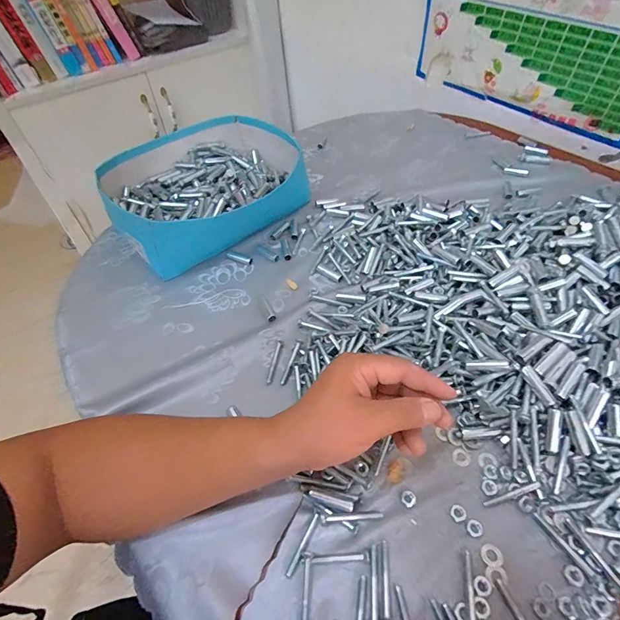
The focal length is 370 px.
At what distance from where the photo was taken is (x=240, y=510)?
32.8 cm

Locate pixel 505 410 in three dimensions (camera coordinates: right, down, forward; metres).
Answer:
(0.187, 0.096, 0.357)

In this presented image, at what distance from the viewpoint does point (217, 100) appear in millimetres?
1241

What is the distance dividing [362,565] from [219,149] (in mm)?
649

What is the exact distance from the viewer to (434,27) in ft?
2.510

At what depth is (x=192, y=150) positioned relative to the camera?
64.0cm

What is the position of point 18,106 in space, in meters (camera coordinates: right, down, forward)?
(-0.695, -0.486, 0.857)

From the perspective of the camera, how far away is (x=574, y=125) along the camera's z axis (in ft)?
2.189

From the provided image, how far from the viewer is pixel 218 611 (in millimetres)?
287

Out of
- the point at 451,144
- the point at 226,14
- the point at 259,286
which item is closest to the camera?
the point at 259,286

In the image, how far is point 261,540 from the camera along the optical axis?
0.315 metres

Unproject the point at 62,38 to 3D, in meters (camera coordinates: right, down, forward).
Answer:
(-0.630, -0.691, 0.915)

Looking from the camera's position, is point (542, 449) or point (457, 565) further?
point (542, 449)

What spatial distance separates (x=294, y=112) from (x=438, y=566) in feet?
4.474

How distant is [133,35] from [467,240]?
1055 mm

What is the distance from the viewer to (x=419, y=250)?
1.650ft

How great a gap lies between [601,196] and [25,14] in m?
1.300

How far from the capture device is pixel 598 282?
446mm

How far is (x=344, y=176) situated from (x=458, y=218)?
0.788ft

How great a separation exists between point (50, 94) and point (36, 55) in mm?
87

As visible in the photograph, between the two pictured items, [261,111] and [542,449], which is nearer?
[542,449]

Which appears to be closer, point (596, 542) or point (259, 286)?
point (596, 542)

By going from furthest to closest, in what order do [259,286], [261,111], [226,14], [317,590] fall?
[261,111] > [226,14] > [259,286] > [317,590]
